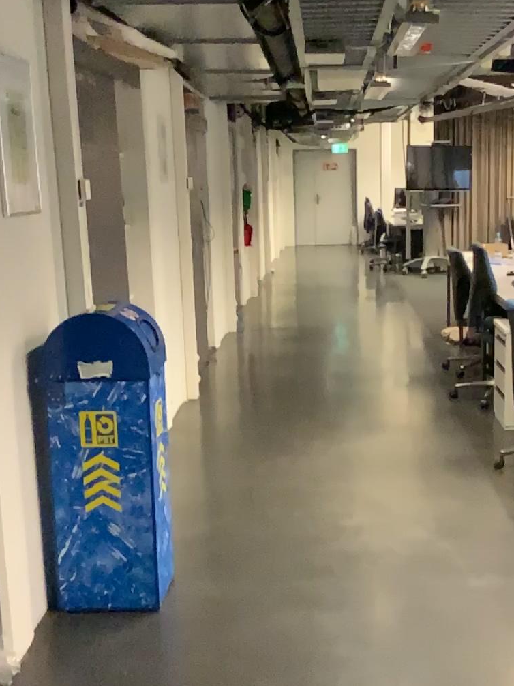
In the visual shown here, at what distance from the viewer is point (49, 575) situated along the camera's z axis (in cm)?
388

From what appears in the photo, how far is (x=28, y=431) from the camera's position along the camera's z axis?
391cm

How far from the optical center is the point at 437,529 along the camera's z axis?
4596 millimetres

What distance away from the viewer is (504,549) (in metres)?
4.32

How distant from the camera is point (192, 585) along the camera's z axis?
13.5ft

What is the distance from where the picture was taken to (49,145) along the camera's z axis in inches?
160

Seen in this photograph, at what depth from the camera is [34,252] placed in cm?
396

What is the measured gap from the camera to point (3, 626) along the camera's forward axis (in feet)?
11.5

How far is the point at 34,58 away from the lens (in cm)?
395
